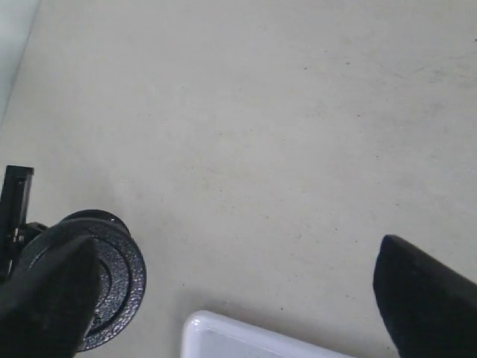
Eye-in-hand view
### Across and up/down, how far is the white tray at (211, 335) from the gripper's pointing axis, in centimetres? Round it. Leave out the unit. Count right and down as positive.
(-2, 22)

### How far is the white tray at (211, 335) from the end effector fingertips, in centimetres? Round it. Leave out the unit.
29

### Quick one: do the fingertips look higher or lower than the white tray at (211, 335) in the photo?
higher

